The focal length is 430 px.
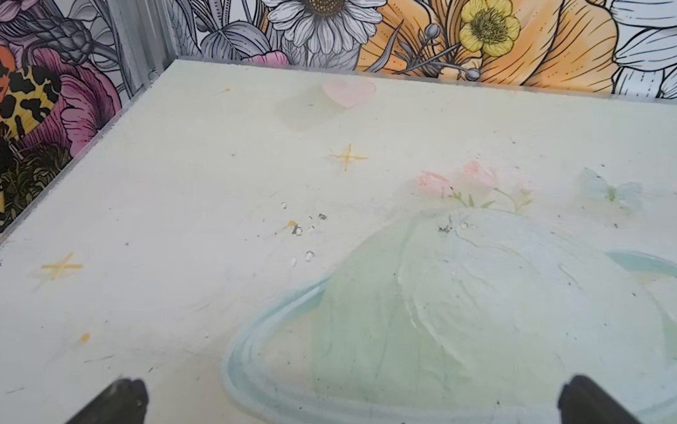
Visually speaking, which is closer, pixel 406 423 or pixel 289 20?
pixel 406 423

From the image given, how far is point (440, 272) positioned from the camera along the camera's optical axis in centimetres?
26.0

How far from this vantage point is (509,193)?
0.304 metres

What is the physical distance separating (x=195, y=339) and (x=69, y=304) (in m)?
0.077

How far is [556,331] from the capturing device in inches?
9.18

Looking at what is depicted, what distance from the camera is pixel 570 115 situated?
36.8 centimetres

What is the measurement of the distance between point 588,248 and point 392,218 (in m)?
0.126

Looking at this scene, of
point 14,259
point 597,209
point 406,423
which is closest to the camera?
point 406,423

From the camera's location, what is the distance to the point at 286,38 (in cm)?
45.3

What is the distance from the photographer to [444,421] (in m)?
0.205

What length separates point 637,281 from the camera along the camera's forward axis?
25.3 centimetres

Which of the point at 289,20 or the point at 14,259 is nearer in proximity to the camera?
the point at 14,259

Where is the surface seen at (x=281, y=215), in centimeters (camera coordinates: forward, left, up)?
(29.2, 3.8, 0.0)

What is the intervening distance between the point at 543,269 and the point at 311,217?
0.148m

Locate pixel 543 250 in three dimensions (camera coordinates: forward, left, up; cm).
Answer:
(27.0, -12.9, -2.1)

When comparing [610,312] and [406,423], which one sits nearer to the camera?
[406,423]

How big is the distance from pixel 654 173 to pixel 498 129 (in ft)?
0.386

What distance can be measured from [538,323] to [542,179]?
118mm

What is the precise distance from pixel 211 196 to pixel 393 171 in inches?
5.24

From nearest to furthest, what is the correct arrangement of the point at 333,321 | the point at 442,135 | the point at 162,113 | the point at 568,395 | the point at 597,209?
the point at 568,395
the point at 333,321
the point at 597,209
the point at 442,135
the point at 162,113

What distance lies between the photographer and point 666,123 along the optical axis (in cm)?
35.9

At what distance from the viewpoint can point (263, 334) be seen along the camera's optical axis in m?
0.236

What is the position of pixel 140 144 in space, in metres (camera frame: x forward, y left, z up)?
(0.345, 0.158, 0.052)
